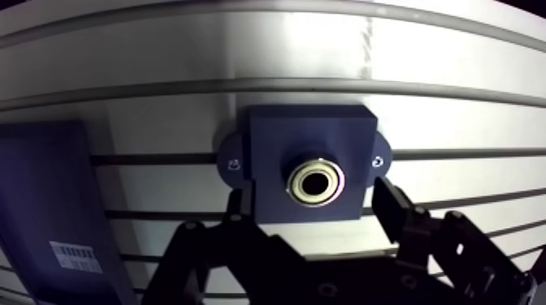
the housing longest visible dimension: 0.119 metres
